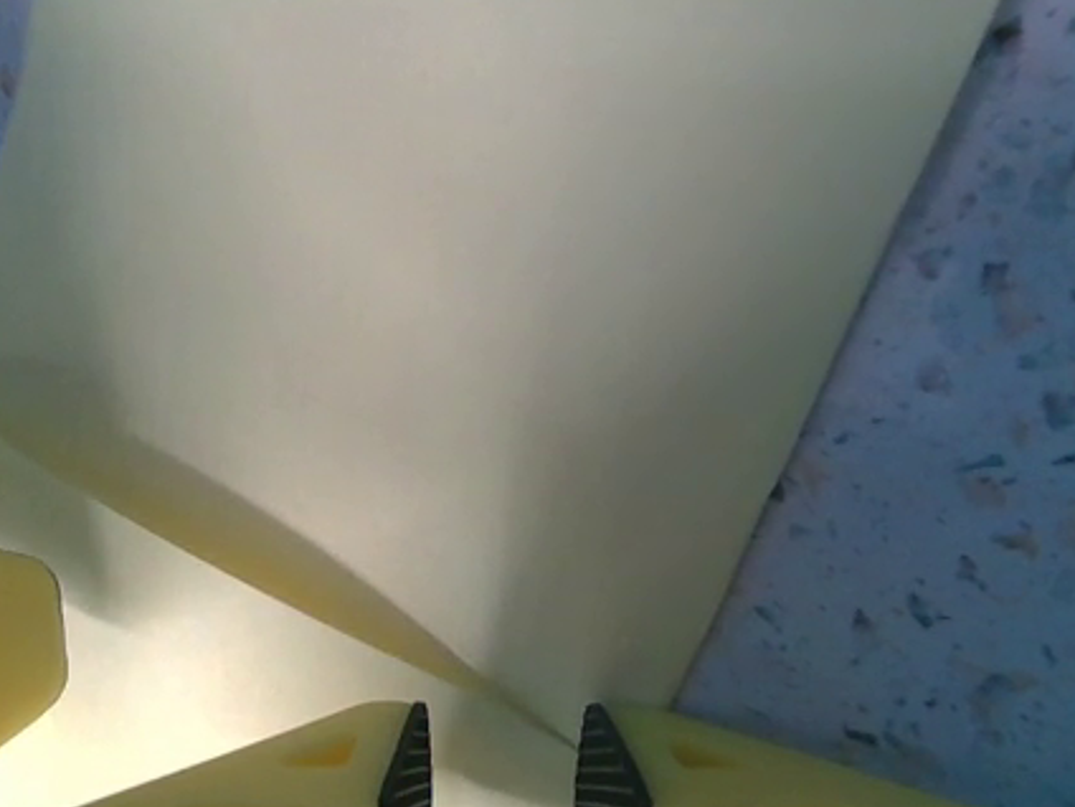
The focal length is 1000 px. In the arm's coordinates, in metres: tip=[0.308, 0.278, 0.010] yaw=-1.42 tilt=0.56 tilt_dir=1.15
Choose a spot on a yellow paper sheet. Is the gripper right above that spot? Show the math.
Yellow paper sheet: at (480, 112)
Spot straight below the gripper: (529, 735)
Error right in the picture ≈ -0.003 m
Error up in the picture ≈ 0.058 m
Picture right, in the arm's axes = (cos(yaw), sin(yaw)) = (cos(-1.42), sin(-1.42)) = (0.150, -0.989)
Picture up, in the arm's axes = (-sin(yaw), cos(yaw)) = (0.989, 0.150)
Move = error right × picture right + error up × picture up = -0.003 × (0.150, -0.989) + 0.058 × (0.989, 0.150) = (0.057, 0.012) m
New position = tip + move = (0.308, 0.278) + (0.057, 0.012) = (0.365, 0.290) m
Distance to move = √(0.057² + 0.012²) = 0.058 m
Lined up (within 0.02 m)? 0.058 ≥ 0.02, so no
